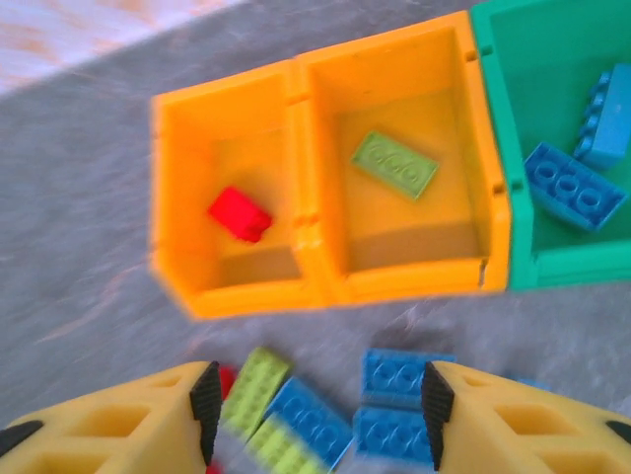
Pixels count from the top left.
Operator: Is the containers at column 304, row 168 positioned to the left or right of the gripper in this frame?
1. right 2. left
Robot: 2. left
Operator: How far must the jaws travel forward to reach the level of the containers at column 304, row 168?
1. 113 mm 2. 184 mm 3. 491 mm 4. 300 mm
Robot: 2. 184 mm
